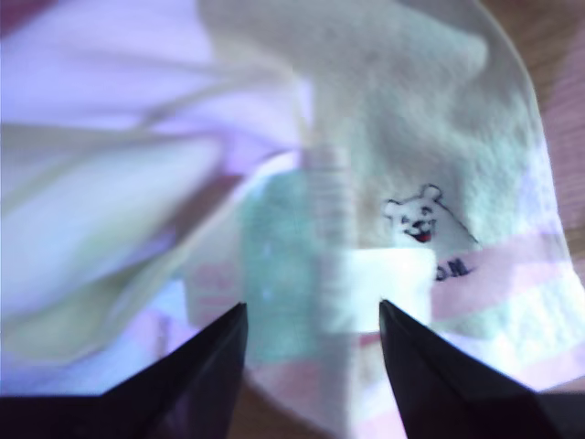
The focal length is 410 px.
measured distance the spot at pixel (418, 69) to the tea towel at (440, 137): 1.1 inches
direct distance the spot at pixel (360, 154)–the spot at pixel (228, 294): 3.2 inches
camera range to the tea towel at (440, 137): 6.5 inches
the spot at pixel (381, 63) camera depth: 6.5 inches
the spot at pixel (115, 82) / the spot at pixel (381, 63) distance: 4.3 inches
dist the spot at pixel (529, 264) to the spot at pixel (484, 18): 3.8 inches
